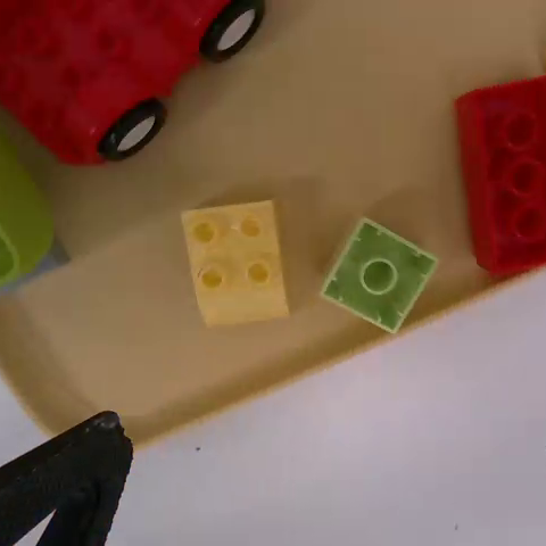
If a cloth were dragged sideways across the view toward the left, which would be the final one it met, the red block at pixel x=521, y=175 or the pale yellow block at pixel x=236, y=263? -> the pale yellow block
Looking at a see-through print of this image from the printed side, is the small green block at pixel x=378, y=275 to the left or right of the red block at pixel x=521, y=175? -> left
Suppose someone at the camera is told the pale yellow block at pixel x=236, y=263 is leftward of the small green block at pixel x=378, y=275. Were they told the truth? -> yes
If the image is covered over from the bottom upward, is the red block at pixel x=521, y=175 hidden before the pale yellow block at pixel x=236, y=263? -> no
